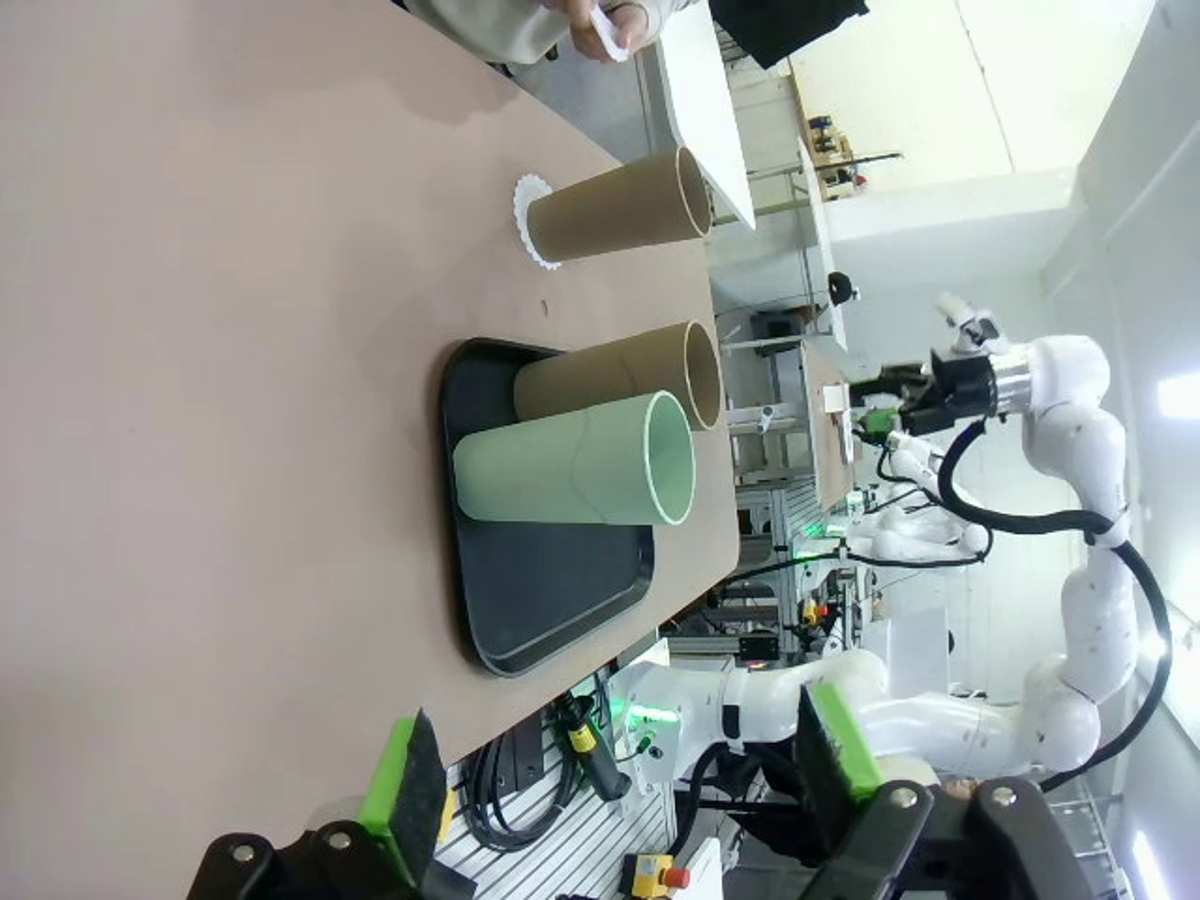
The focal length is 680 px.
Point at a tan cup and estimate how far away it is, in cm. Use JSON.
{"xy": [651, 201], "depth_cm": 54.3}
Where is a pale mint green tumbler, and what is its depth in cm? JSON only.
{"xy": [614, 464], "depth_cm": 40.8}
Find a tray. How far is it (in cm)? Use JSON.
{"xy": [539, 585], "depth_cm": 57.2}
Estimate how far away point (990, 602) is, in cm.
465.5
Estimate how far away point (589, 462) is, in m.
0.42
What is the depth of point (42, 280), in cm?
22.3
